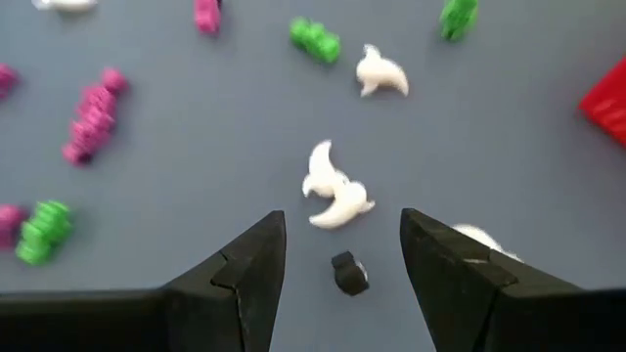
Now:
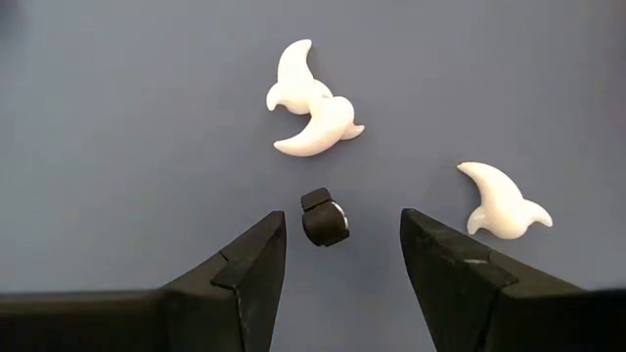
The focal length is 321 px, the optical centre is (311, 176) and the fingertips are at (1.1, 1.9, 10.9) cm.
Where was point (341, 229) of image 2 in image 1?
[362, 282]
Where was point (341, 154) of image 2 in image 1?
[360, 225]
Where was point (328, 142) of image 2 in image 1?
[348, 215]
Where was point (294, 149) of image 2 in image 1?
[323, 221]
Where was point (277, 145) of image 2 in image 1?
[310, 219]
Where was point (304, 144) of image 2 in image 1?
[330, 217]
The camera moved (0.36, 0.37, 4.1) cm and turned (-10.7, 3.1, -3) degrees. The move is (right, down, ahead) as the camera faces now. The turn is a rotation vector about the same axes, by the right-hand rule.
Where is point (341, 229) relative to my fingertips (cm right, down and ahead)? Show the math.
Same point in image 1: (362, 282)
Lens distortion: small
With the camera's turn undone = (362, 282) rotated by (10.7, -3.1, 3) degrees = (339, 220)
Shift in y = 220 - 229 = -9 px, too small to triangulate
Depth by eye ≈ 11.4 cm
Right of the camera = (x - centre x) * depth / focal length = (341 - 311) * 11.4 / 321 = 1.1 cm
Down from the camera = (y - centre y) * depth / focal length = (229 - 176) * 11.4 / 321 = 1.9 cm
From the fingertips = (right, down, depth) - fingertips = (1.1, 1.9, 11.4) - (1.1, 1.9, 10.9) = (0.0, 0.0, 0.5) cm
Between the fingers? yes
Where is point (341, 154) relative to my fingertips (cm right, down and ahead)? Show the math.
Same point in image 1: (360, 225)
Lens distortion: small
With the camera's turn undone = (360, 225) rotated by (10.7, -3.1, 3) degrees = (341, 167)
Shift in y = 167 - 154 = 13 px
Pixels from centre = 167 - 176 = -9 px
Depth = (focal length * move down - pixels from centre * move ahead) / shift = (321 * 0.37 - (-9) * 4.1) / 13 = (118.77 - (-36.9)) / 13 = 155.67 / 13 = 12.0 cm
Right of the camera = (x - centre x) * depth / focal length = (341 - 311) * 12.0 / 321 = 1.1 cm
Down from the camera = (y - centre y) * depth / focal length = (154 - 176) * 12.0 / 321 = -0.8 cm
From the fingertips = (right, down, depth) - fingertips = (1.1, -0.8, 12.0) - (1.1, 1.9, 10.9) = (0.0, -2.7, 1.1) cm
Between the fingers? no
